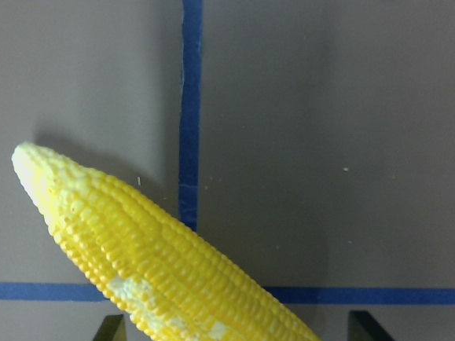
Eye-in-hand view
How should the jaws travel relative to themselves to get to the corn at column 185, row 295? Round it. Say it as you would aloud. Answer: Left by two centimetres, then up by one centimetre, then back by zero centimetres.
